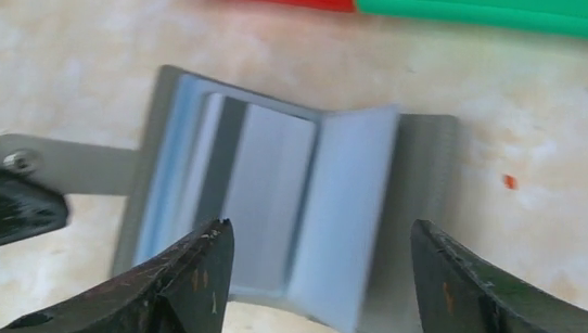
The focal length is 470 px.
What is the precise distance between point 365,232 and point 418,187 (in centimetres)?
4.2

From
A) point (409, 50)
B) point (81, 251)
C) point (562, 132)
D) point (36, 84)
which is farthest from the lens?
point (36, 84)

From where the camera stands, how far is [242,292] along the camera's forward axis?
226 millimetres

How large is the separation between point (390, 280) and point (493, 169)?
2.80 inches

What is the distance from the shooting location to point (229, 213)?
0.221m

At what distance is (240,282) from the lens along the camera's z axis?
22.4 cm

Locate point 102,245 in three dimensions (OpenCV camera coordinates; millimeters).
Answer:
(-112, 47, 285)

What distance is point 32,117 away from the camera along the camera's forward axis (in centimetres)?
32.4

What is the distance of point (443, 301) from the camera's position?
0.104m

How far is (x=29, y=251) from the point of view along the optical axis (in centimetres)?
30.6

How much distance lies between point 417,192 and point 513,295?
0.139 m

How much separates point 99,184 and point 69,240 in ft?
0.376

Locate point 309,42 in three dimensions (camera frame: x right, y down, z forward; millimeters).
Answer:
(9, -68, 257)

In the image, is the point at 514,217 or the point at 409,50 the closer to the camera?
the point at 514,217

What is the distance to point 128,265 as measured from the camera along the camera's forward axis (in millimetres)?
209

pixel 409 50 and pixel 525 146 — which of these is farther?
pixel 409 50

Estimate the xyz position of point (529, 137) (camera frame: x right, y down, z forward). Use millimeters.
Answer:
(109, -13, 208)

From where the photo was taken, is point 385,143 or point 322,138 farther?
point 322,138

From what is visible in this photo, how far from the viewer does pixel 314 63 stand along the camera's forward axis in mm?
255

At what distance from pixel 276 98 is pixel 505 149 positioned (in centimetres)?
11.5

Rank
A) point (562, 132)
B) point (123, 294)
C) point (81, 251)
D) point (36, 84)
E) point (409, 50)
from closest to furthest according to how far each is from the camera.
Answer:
point (123, 294)
point (562, 132)
point (409, 50)
point (81, 251)
point (36, 84)

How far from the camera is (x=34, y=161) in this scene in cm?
18.2

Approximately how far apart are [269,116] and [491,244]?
0.394 ft
